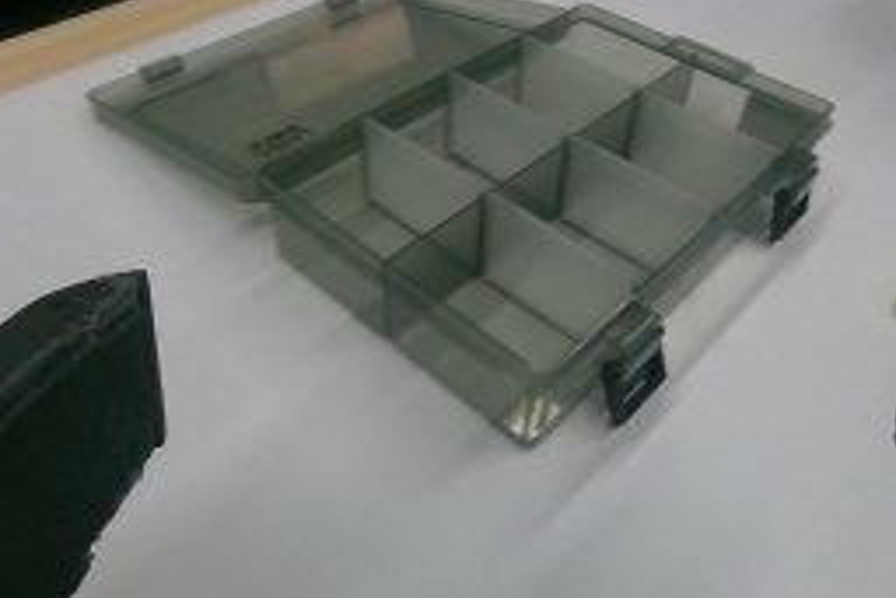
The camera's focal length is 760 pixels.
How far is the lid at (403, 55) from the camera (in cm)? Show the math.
True span ≈ 20.2 cm
Endpoints: (163, 145), (544, 3)
Span in pixels = √((544 − 163)² + (145 − 3)²) = 407 px
Distance = focal length × true span / span in pixels = 760 × 20.2 / 407 = 37.7 cm
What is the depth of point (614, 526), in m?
0.215
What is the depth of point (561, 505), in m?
0.219
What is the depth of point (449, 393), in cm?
24.7
